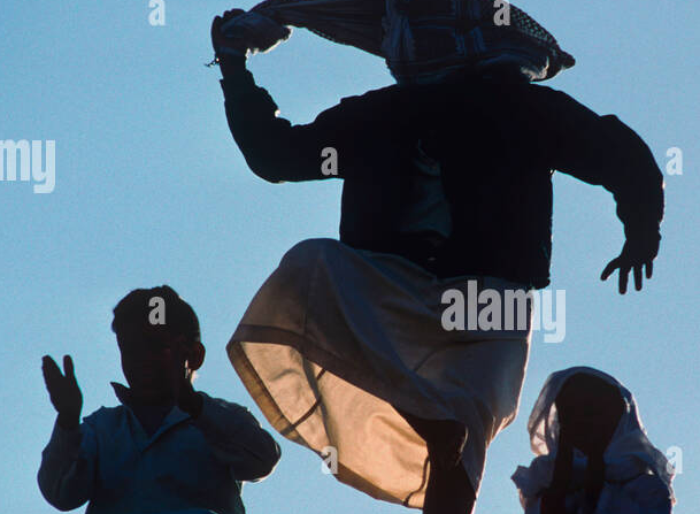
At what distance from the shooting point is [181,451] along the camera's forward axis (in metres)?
6.40

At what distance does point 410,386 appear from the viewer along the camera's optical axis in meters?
6.24

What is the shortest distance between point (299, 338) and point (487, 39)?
5.06 feet

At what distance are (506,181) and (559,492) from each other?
4.24 ft

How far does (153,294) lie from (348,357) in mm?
808

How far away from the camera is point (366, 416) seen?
6827 mm

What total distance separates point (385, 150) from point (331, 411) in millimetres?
1102

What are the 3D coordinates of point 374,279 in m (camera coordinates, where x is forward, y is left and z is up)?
(6.48, -0.09, -0.09)

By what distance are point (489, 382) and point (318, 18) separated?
1.81m

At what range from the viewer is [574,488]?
21.7 ft

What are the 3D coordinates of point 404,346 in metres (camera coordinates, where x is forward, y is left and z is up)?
(6.44, -0.21, -0.35)

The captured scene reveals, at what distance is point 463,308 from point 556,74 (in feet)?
4.47

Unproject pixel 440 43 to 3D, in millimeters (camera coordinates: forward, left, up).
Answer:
(6885, -380, 889)

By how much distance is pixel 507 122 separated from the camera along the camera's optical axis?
679cm

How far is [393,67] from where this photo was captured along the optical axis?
6.97m

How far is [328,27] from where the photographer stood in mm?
7108

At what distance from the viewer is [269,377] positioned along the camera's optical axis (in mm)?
6757

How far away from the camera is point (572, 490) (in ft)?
21.7
